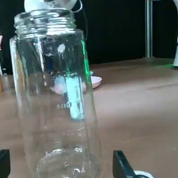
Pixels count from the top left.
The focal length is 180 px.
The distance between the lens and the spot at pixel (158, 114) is 0.334m.
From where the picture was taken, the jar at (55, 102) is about 0.151m away.
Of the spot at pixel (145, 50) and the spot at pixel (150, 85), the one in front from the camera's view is the spot at pixel (150, 85).
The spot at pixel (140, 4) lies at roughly 1.342m from the camera.
